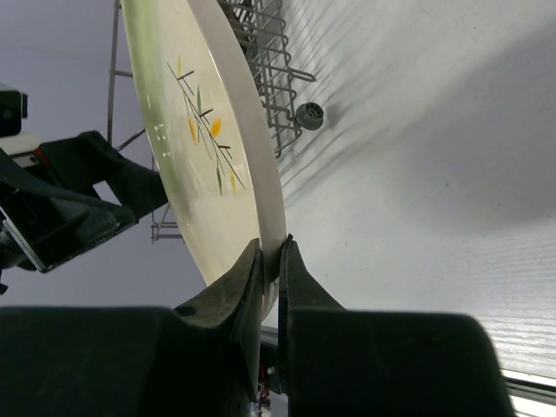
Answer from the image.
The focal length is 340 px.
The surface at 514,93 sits 22.8 centimetres from the camera.
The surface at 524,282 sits 22.2 centimetres from the camera.
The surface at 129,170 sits 32.4 centimetres from the camera.
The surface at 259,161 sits 11.8 centimetres from the camera.
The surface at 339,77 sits 41.1 centimetres from the camera.
